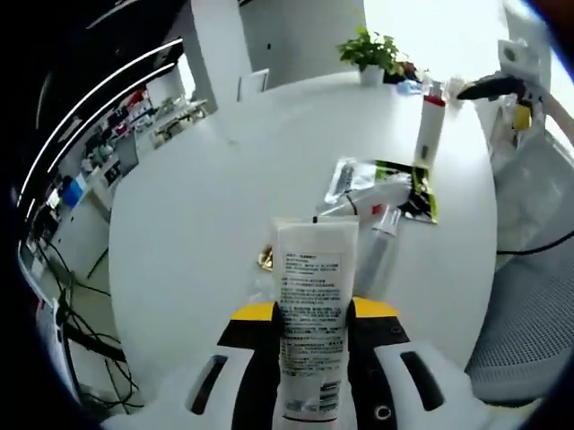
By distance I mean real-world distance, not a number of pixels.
How far is the spot at pixel (332, 202) away from the spot at pixel (371, 99)? Use a full sentence.
The segment joining the spot at pixel (332, 202) and the spot at pixel (371, 99) has a length of 59.0 cm.
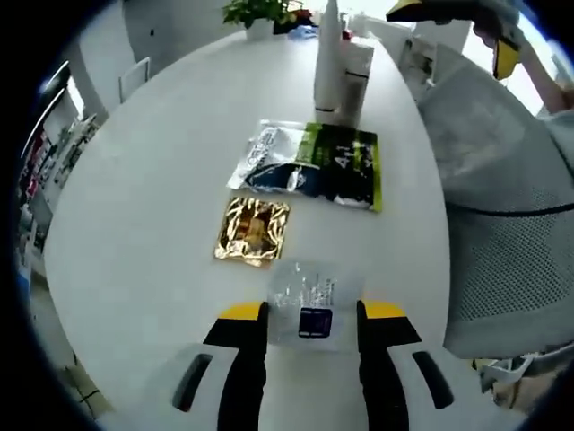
How far is the spot at pixel (148, 285) away from the spot at pixel (213, 272)? Use a full sentence.
The segment joining the spot at pixel (148, 285) and the spot at pixel (213, 272) has a length of 8.9 cm.
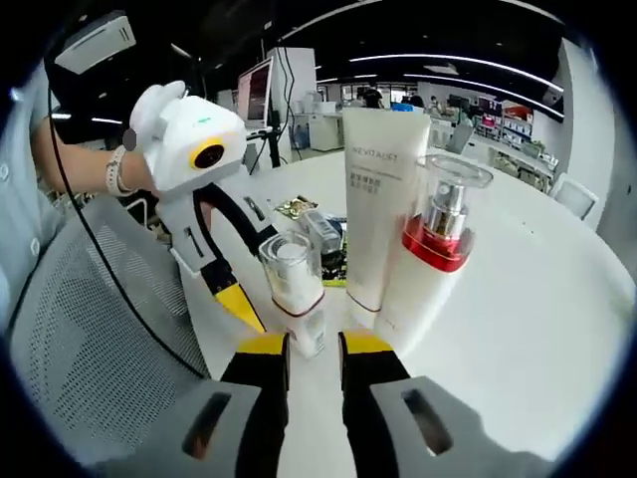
How far is the spot at pixel (247, 327) away from the spot at pixel (347, 158)? Use a full sentence.
The segment joining the spot at pixel (247, 327) and the spot at pixel (347, 158) has a length of 18.7 cm.
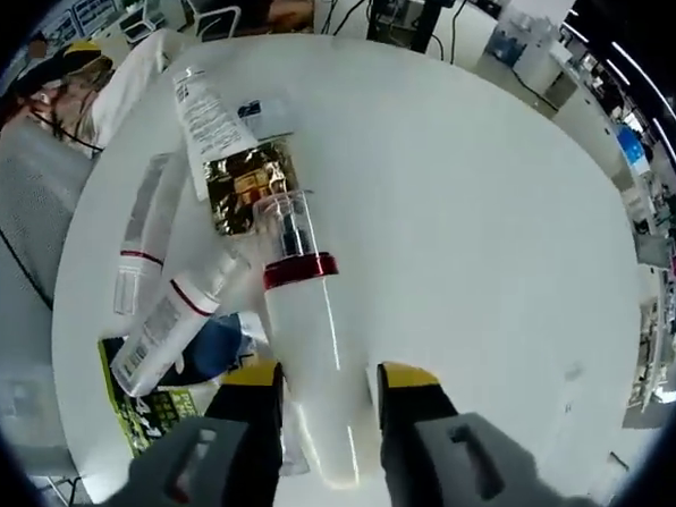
How far is the spot at pixel (227, 344) away from the spot at pixel (153, 199)? Use a full sentence.
The segment joining the spot at pixel (227, 344) and the spot at pixel (153, 199) has a length of 14.1 cm.
